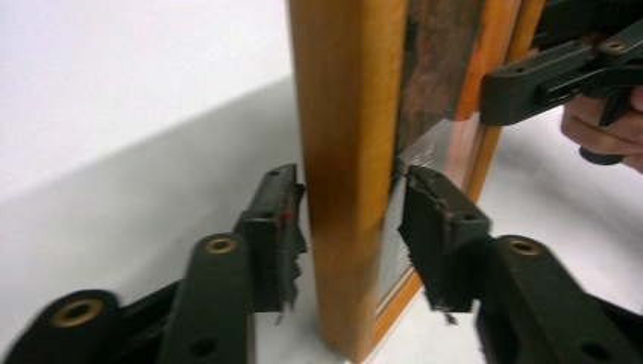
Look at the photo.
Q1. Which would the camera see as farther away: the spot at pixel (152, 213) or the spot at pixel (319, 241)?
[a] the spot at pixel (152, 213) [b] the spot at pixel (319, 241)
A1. [a]

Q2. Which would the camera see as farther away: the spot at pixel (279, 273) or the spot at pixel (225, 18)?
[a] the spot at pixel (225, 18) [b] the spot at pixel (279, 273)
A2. [a]

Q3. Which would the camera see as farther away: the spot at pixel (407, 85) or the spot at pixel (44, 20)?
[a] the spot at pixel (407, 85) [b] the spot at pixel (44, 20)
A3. [b]

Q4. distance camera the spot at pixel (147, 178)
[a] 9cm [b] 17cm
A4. [b]

